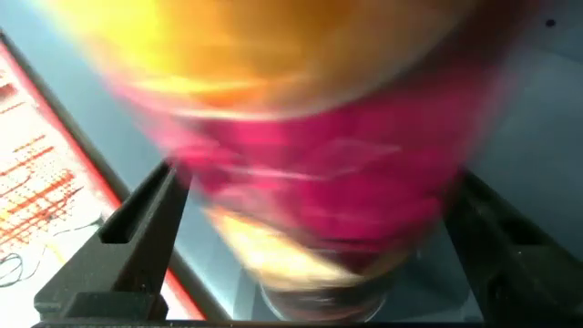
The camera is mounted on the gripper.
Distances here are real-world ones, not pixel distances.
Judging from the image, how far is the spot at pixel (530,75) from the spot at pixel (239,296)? 0.258 m
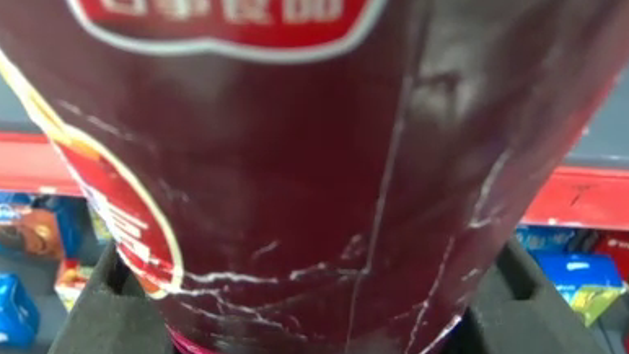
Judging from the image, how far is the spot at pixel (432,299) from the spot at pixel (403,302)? 0.004 m
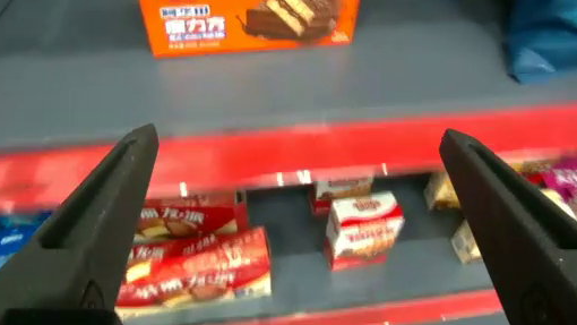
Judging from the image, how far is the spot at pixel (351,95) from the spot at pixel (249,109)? 0.080 m
